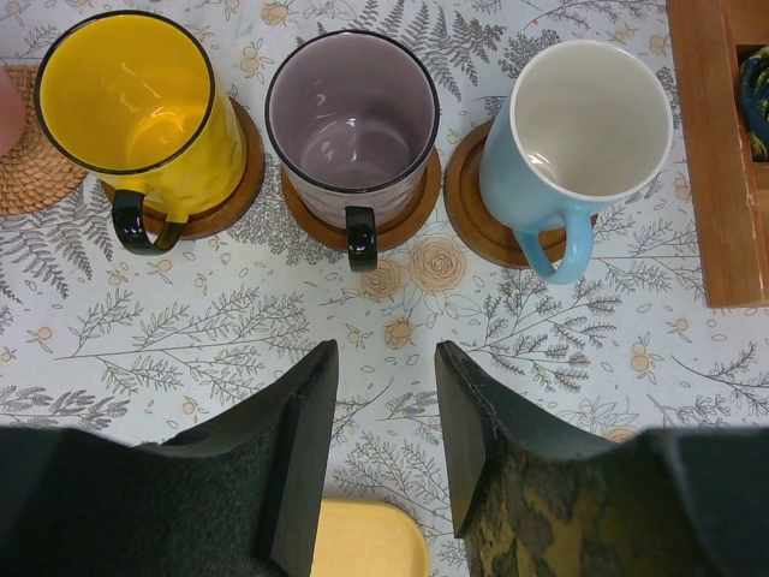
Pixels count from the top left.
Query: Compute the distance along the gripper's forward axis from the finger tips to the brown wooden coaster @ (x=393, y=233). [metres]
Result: 0.153 m
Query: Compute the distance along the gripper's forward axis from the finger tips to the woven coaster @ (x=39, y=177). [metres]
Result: 0.178 m
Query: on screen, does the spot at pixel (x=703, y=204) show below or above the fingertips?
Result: above
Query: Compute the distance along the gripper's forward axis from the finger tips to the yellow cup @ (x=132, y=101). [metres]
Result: 0.197 m
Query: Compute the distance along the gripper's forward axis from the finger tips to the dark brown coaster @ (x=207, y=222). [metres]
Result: 0.153 m
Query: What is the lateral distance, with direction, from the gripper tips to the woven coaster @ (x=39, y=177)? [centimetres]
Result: left by 23.5 cm
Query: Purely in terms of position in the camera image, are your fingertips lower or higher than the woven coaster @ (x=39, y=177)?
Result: lower
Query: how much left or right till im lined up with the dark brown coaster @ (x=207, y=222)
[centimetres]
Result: left by 12.0 cm
